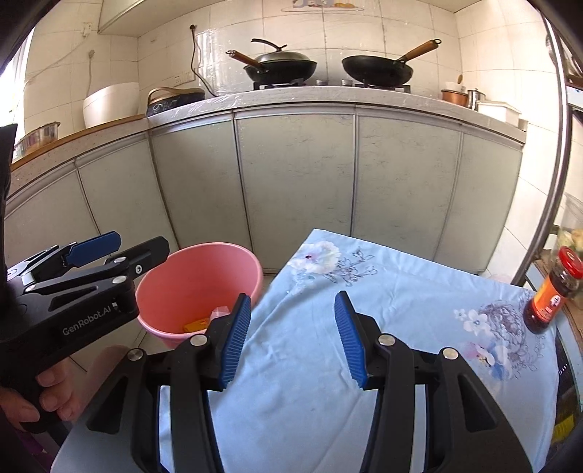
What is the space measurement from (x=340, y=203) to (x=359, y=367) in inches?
29.32

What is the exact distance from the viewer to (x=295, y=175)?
0.74 m

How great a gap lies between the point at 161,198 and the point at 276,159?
53.5 cm

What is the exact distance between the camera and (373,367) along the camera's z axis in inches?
2.57

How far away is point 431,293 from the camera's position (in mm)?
288

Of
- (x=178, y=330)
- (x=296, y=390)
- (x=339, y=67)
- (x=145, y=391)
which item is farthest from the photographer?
(x=339, y=67)

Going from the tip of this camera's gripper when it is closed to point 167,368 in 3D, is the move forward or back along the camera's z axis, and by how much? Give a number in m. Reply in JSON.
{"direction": "back", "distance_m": 0.066}

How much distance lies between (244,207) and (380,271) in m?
0.62

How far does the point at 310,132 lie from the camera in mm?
657

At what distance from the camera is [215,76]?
1016 mm

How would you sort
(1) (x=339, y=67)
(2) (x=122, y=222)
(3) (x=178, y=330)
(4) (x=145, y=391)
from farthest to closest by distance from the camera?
(1) (x=339, y=67), (2) (x=122, y=222), (3) (x=178, y=330), (4) (x=145, y=391)

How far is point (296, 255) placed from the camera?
1.267 ft

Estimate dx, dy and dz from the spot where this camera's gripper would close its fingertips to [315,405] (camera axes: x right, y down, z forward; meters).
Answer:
(0.023, 0.133, 0.053)

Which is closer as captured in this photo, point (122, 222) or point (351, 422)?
point (351, 422)

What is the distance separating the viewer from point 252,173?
75.8cm

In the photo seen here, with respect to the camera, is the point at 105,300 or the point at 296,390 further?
the point at 296,390

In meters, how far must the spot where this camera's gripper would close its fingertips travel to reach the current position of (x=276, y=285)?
0.20

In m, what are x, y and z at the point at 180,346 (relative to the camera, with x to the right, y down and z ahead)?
(-0.042, 0.040, 0.070)

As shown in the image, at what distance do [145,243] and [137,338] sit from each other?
0.84 metres

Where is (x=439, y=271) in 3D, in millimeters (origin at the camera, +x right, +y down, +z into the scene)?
(245, 52, 314)

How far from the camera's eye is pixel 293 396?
7.59 inches

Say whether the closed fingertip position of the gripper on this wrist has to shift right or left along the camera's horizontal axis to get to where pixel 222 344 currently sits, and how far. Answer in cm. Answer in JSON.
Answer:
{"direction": "left", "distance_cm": 2.8}

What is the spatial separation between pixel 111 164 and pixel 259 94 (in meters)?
0.55

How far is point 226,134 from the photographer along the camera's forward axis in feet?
2.25

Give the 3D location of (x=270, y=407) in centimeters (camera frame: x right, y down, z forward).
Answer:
(-2.2, 17.1, 18.2)

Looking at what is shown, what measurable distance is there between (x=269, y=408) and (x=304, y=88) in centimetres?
74.1

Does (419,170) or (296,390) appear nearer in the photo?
(296,390)
